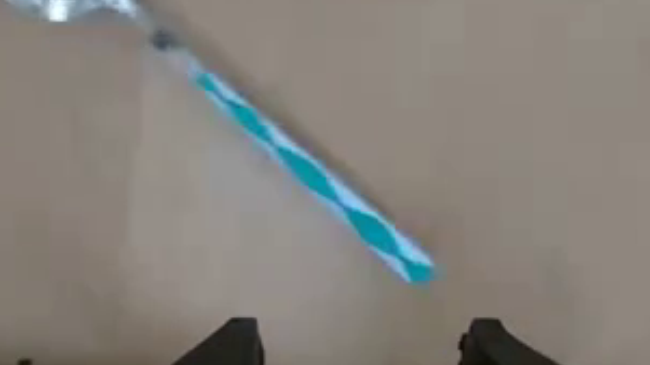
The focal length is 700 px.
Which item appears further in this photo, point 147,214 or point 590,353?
point 590,353

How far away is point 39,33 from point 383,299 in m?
0.135

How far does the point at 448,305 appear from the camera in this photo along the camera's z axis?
24.1 cm

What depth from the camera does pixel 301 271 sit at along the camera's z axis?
0.747ft

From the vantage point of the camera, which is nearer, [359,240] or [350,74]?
[350,74]

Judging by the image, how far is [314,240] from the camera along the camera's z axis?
0.730 feet

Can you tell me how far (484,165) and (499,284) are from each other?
4.7 cm

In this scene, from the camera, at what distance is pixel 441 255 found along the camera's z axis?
23.1 centimetres

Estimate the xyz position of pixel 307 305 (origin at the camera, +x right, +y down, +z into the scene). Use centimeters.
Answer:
(-0.6, 4.2, 23.5)

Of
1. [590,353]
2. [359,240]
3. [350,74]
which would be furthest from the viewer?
[590,353]

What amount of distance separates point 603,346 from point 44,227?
201 mm

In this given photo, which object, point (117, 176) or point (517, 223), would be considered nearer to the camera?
point (117, 176)

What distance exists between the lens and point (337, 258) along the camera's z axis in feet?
0.744

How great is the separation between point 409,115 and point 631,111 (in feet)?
0.220

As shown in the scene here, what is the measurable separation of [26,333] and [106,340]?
0.027m

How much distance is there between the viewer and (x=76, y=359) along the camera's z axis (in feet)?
0.782

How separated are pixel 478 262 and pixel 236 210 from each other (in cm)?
8.3

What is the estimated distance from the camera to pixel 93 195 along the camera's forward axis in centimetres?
20.8

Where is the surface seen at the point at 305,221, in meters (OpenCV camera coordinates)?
(-0.006, 0.012, 0.219)

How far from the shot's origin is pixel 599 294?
0.246 metres

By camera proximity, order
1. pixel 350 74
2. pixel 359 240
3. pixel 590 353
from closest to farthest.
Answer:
pixel 350 74
pixel 359 240
pixel 590 353

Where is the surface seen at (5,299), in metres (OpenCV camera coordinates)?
(-0.106, 0.039, 0.224)

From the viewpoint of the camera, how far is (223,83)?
194 millimetres
